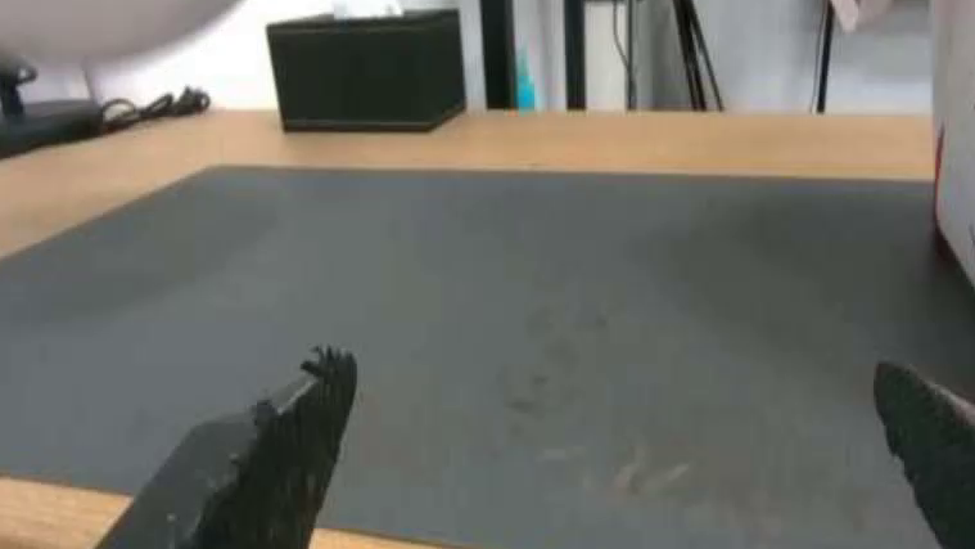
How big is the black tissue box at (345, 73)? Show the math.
Real span: about 22.6 cm
Edges: (275, 76), (463, 69)
Apparent span = sqrt((463 - 275)^2 + (76 - 69)^2) = 188 px
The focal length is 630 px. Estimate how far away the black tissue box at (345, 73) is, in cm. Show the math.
Depth = focal length * real span / apparent span = 630 * 22.6 / 188 = 75.7 cm
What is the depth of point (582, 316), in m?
0.362
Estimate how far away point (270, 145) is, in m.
0.730
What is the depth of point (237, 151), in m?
0.716
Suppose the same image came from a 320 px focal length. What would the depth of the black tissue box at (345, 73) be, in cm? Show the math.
Depth = focal length * real span / apparent span = 320 * 22.6 / 188 = 38.5 cm
